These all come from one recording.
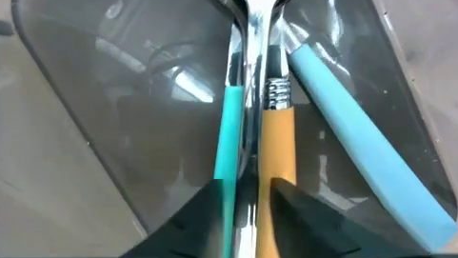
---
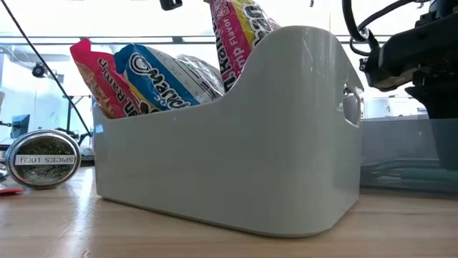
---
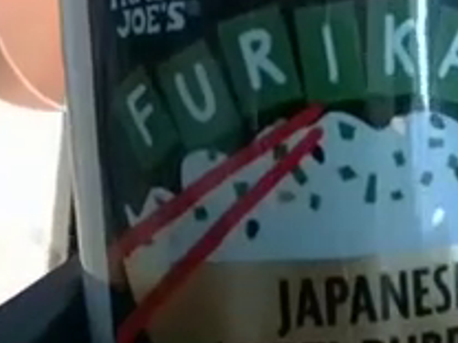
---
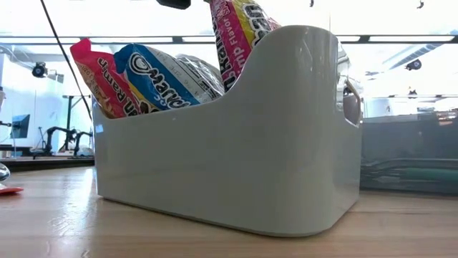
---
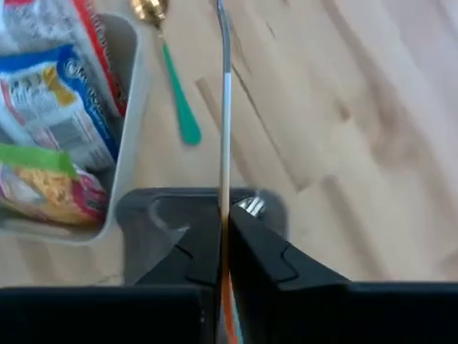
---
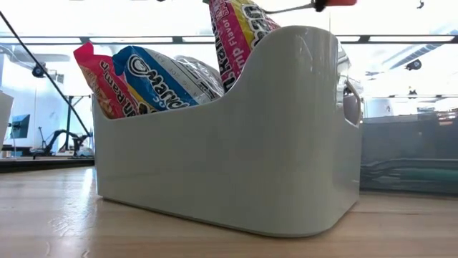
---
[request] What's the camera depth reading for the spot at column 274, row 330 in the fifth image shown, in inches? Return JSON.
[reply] {"value_in": 2.6}
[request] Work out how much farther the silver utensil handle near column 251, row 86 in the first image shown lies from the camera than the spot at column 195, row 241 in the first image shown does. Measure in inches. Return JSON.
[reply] {"value_in": 1.5}
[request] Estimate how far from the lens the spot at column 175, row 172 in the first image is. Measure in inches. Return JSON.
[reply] {"value_in": 5.2}
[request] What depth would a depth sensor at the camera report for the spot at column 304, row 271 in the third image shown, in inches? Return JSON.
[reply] {"value_in": 2.8}
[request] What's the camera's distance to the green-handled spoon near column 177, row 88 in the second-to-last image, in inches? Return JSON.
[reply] {"value_in": 13.0}
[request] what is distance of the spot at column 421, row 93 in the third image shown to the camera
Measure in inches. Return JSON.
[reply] {"value_in": 2.9}
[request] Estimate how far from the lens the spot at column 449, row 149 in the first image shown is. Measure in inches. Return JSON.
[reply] {"value_in": 4.9}
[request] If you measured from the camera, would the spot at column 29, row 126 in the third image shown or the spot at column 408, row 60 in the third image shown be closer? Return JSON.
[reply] {"value": "spot at column 408, row 60 in the third image shown"}
